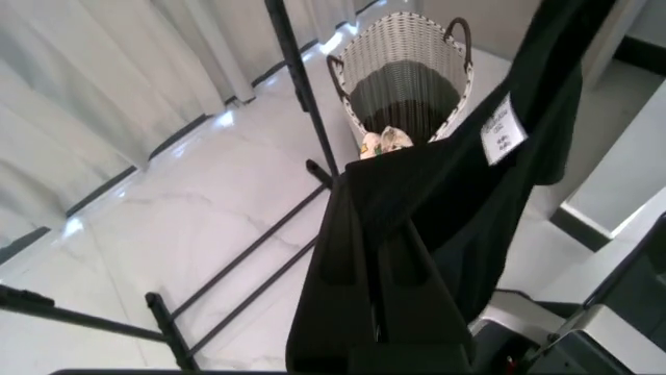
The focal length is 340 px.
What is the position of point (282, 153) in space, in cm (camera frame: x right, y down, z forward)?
(-19.9, -14.6, 137.8)

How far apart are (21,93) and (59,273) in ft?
2.156

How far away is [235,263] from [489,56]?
1.338 m

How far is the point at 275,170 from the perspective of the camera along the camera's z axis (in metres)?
1.339

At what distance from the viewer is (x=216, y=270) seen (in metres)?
1.155

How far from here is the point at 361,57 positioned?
101.1 cm

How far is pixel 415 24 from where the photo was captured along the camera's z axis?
0.975 m

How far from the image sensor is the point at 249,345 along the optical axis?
1002 millimetres

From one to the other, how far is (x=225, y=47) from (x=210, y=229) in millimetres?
721

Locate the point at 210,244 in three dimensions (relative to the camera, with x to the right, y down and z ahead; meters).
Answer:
(-0.435, 0.197, 1.215)

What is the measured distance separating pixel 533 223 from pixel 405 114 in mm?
549

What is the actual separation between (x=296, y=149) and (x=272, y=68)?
51.6 cm

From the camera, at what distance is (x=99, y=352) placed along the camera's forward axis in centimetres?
107.7

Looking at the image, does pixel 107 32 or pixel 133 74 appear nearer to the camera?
pixel 107 32

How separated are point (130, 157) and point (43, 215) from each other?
1.259 ft

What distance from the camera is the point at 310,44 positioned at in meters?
1.686

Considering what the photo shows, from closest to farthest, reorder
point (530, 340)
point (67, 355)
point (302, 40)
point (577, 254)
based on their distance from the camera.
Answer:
1. point (530, 340)
2. point (577, 254)
3. point (67, 355)
4. point (302, 40)

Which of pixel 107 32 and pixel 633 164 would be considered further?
pixel 107 32

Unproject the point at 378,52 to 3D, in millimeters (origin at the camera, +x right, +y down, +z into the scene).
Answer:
(145, -427, 1053)

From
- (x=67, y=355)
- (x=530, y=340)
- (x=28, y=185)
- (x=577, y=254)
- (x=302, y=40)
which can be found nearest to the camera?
(x=530, y=340)

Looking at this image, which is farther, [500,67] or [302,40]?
[302,40]

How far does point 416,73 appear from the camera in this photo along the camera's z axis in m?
1.097

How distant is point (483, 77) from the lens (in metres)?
1.399
